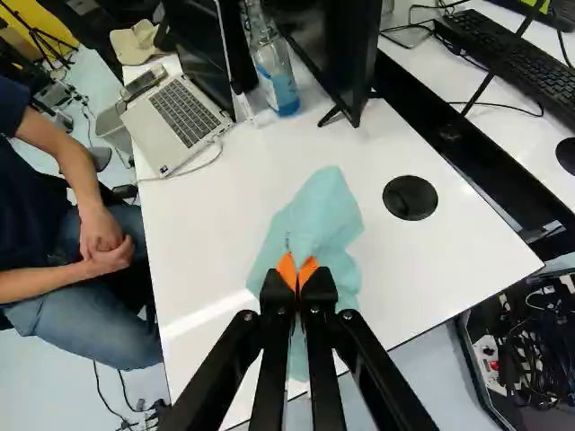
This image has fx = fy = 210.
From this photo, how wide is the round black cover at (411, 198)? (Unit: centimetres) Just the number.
9

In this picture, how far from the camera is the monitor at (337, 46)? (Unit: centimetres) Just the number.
34

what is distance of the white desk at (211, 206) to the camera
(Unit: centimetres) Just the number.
45

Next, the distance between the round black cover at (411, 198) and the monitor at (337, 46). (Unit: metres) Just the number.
0.28

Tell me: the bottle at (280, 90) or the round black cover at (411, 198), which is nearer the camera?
round black cover

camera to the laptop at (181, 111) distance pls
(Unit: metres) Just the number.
0.57

